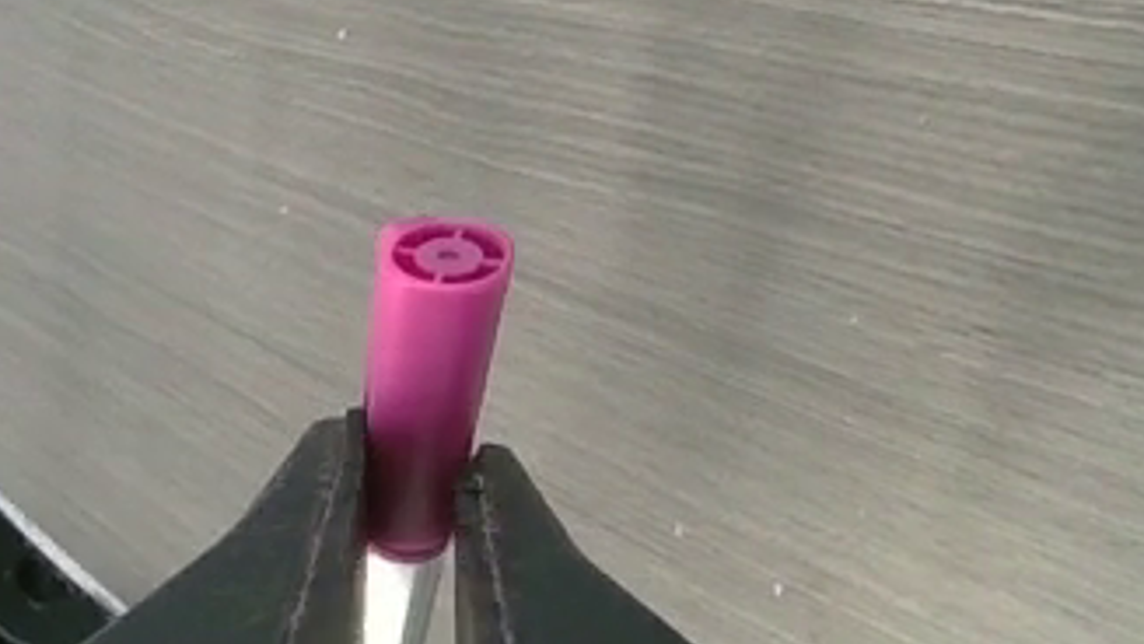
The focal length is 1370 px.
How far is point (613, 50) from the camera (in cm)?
39.0
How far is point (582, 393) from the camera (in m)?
0.412
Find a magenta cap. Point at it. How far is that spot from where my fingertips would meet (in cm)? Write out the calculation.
Where the fingertips would meet: pixel (409, 458), depth: about 14.9 cm
Magenta cap: pixel (442, 267), depth: about 12.7 cm
Forward = object depth - fingertip depth = 12.7 - 14.9 = -2.2 cm
Right of the fingertips: about 0.3 cm
Down from the fingertips: about -2.0 cm
Straight-line distance = sqrt(forward^2 + right^2 + down^2) = sqrt((-2.2)^2 + 0.3^2 + (-2.0)^2) = 3.0 cm
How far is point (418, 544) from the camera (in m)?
0.144
